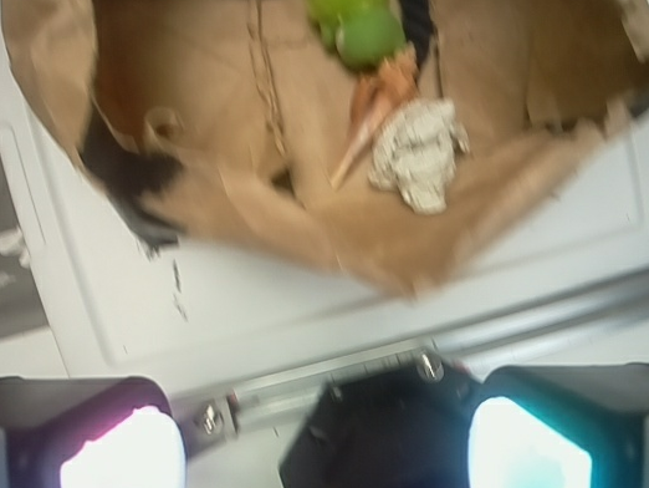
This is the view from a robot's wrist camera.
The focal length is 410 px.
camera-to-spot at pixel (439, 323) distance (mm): 250
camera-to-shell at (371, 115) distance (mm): 229
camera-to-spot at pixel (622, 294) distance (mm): 254
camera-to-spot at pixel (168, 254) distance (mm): 247
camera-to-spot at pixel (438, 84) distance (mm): 239
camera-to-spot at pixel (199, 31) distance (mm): 239
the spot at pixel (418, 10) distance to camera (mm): 235
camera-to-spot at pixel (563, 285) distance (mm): 253
